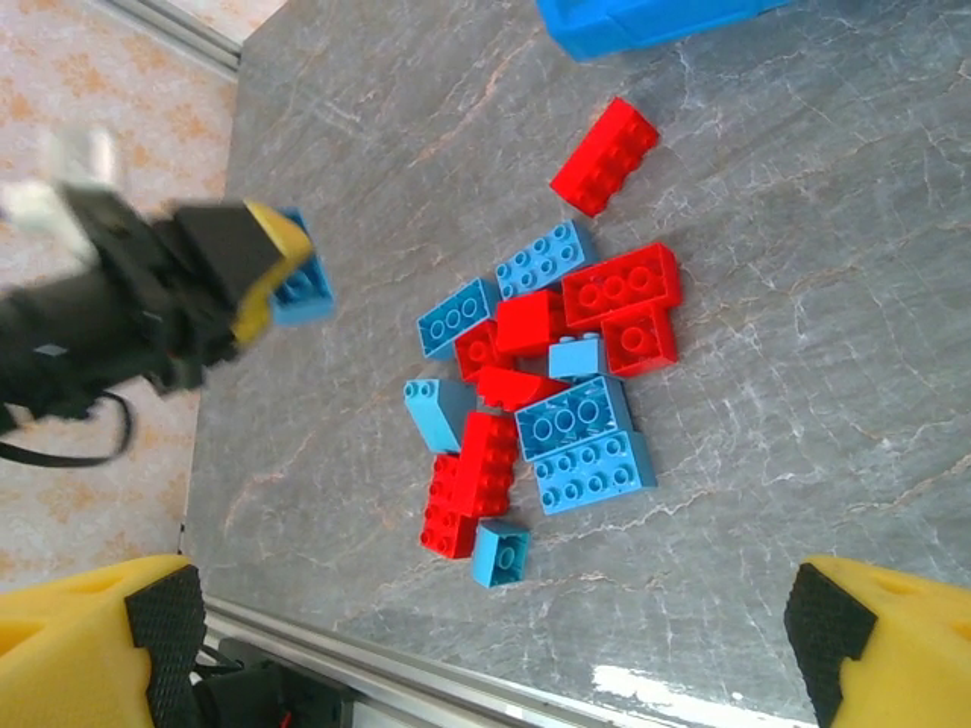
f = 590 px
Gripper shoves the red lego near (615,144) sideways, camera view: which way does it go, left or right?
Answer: right
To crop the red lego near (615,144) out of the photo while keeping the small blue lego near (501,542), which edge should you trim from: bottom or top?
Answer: top
